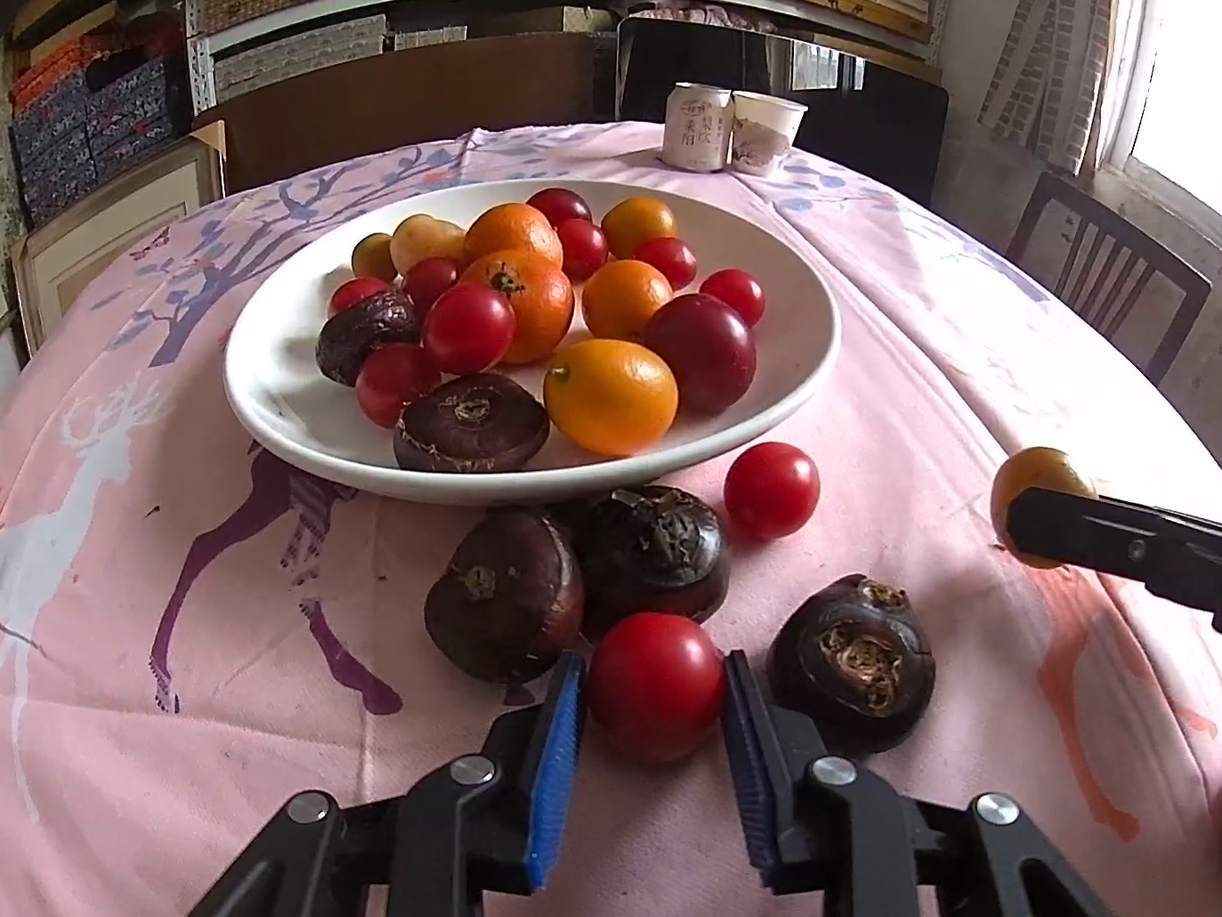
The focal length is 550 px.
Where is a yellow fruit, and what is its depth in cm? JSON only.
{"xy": [611, 395], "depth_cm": 14.7}
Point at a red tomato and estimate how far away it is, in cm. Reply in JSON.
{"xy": [774, 483], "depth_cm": 15.6}
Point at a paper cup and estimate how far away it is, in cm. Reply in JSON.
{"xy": [764, 122], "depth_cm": 40.9}
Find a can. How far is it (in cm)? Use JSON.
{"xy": [700, 109], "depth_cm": 39.8}
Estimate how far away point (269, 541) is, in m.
0.150
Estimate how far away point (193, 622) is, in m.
0.127
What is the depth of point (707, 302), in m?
0.173
